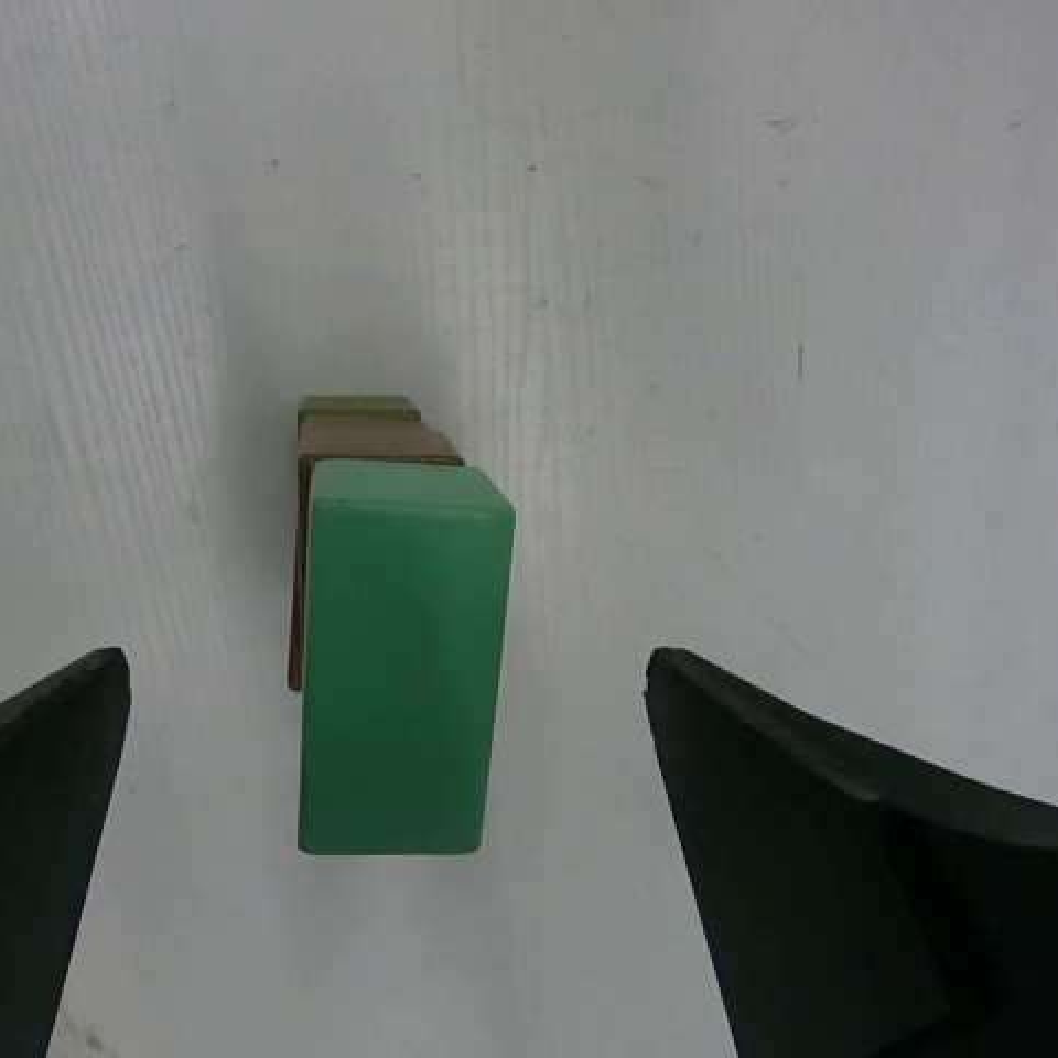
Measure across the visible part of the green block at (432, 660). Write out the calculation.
True span ≈ 2.7 cm
Edge pixels: (308, 656), (500, 663)
Span in pixels = √((500 - 308)² + (663 - 656)²) = 192 px
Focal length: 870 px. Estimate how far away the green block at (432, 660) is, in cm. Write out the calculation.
Depth = focal length · true span / span in pixels = 870 · 2.7 / 192 = 12.2 cm
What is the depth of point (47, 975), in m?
0.11
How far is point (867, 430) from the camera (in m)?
0.25
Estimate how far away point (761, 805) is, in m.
0.10
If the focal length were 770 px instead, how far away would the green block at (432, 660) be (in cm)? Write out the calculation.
Depth = focal length · true span / span in pixels = 770 · 2.7 / 192 = 10.8 cm
